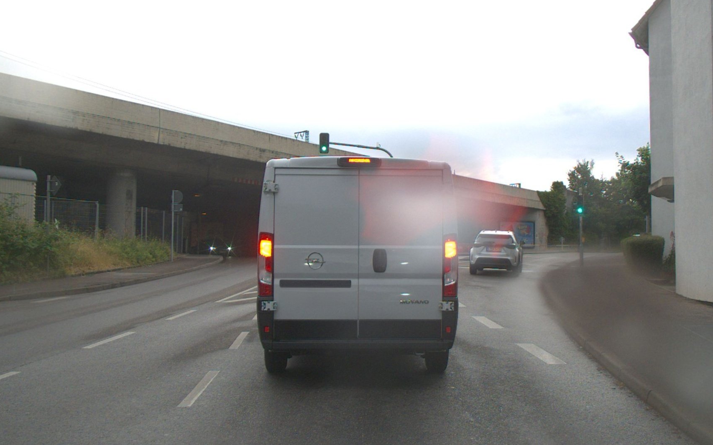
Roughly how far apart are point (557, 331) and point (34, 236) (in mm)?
15875

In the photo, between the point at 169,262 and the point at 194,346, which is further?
the point at 169,262

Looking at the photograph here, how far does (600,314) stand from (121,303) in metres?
9.85

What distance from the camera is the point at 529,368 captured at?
24.9 ft

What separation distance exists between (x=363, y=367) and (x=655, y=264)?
667 inches

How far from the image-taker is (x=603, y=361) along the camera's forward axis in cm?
815

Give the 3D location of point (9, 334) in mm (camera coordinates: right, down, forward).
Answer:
(-5050, 1565, 10011)

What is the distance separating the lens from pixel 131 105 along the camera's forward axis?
111 ft

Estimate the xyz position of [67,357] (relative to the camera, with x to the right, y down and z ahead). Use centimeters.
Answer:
(-356, 158, 843)

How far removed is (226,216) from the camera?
242ft

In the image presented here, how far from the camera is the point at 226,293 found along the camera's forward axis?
16.9 meters

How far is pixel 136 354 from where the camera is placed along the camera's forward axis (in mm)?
8618

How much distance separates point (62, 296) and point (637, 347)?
13.7 m

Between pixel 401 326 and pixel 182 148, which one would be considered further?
pixel 182 148

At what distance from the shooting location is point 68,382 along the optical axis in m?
6.98

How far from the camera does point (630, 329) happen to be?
9.90 meters

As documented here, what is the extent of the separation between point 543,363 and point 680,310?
17.2 feet

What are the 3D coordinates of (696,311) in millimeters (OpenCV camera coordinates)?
(5867, 1460, 11449)

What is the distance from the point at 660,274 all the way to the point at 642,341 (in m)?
13.3

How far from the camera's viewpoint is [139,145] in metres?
35.8

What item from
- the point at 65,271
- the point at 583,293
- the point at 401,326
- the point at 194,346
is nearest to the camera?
the point at 401,326

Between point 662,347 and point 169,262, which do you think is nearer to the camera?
point 662,347

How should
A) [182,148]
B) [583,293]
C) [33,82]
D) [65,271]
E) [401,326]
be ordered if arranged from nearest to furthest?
[401,326] < [583,293] < [65,271] < [33,82] < [182,148]
